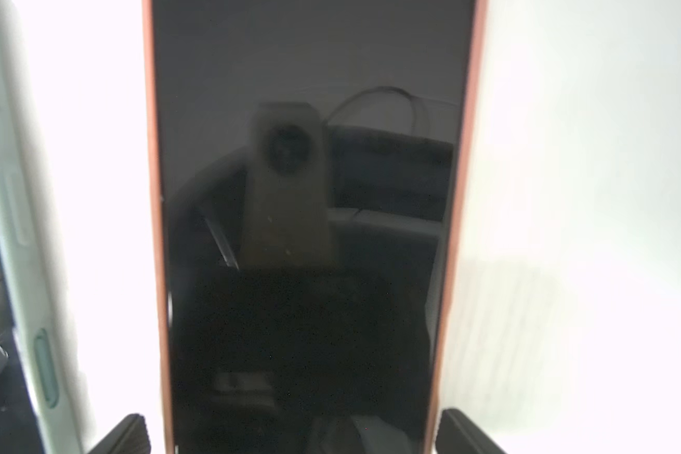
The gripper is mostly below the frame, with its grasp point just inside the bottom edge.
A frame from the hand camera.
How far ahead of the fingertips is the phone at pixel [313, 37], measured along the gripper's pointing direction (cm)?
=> Roughly 3 centimeters.
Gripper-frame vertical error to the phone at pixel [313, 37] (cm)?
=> 9 centimeters up.
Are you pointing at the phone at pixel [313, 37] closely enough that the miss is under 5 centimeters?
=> No
